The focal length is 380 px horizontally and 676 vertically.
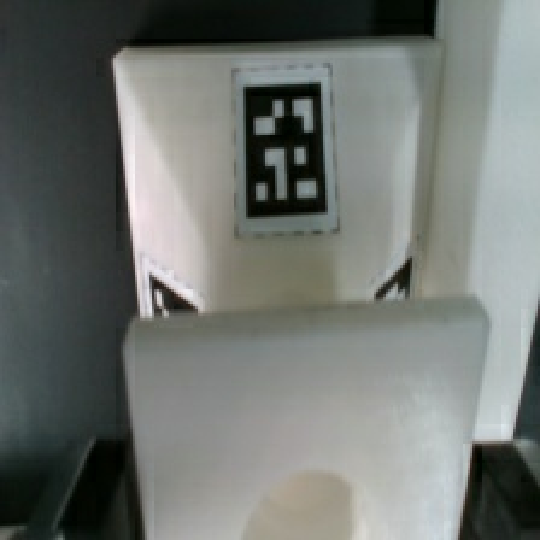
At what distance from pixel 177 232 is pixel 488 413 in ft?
0.285

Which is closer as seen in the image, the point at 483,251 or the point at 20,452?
the point at 483,251

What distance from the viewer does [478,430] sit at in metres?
0.105

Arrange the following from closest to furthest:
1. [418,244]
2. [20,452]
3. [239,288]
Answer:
[239,288], [418,244], [20,452]

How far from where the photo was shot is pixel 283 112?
9.6 cm

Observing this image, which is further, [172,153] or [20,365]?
[20,365]

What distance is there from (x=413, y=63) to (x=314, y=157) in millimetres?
29

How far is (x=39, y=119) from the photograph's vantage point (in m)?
0.109

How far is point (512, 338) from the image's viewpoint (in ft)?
0.324

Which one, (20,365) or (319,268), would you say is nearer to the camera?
(319,268)

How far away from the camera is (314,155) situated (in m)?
0.097

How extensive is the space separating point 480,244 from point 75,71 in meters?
0.110

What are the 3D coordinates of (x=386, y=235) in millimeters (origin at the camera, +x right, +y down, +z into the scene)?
(30, -5, 102)

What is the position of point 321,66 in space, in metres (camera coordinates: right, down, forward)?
(0.012, -0.029, 0.097)

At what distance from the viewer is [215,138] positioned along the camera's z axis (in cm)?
9.6

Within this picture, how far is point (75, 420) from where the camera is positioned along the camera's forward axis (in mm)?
135

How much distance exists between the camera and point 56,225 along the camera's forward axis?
0.117 metres

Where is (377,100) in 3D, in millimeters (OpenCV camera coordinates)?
(27, -24, 98)

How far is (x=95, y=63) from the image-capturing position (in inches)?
4.21

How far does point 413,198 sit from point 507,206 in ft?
0.073

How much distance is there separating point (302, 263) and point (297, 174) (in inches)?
0.62

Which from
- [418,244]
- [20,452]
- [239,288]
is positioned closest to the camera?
[239,288]

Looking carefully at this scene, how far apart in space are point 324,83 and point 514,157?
45 millimetres
